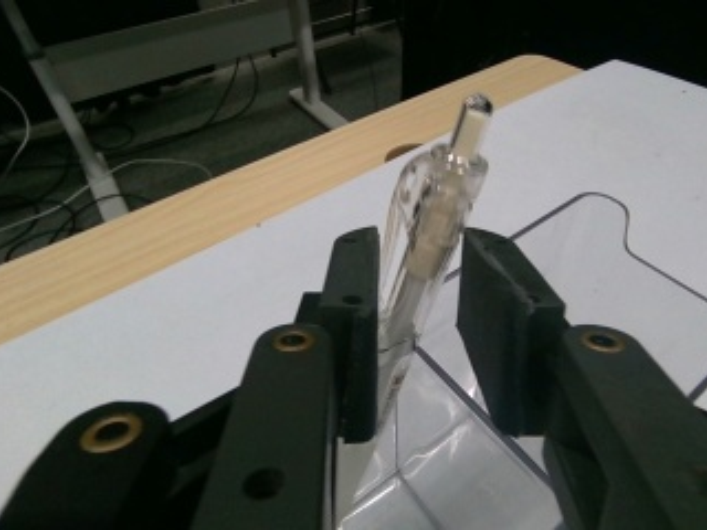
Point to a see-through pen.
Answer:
(427, 208)

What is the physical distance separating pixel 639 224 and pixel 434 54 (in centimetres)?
96.7

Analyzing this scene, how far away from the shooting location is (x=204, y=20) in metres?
1.385

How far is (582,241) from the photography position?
158mm

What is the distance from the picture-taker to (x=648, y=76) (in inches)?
16.64

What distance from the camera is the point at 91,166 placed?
1371 millimetres

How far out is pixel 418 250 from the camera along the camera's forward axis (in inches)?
3.77

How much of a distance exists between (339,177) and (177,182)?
1193mm

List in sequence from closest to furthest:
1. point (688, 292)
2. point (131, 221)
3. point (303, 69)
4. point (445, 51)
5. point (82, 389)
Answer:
point (688, 292) < point (82, 389) < point (131, 221) < point (445, 51) < point (303, 69)

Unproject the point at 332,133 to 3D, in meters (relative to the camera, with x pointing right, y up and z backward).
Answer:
(-0.018, 0.116, -0.426)

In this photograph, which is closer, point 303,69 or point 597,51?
point 597,51

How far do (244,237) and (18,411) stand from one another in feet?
0.464

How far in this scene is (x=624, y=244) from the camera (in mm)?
151

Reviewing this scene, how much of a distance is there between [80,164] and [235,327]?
1505 millimetres

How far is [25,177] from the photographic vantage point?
57.91 inches

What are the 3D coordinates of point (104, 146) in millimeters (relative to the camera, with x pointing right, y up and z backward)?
(-801, 383, -1606)

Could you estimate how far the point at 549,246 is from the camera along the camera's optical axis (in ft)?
0.502

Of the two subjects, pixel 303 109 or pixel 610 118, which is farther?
pixel 303 109
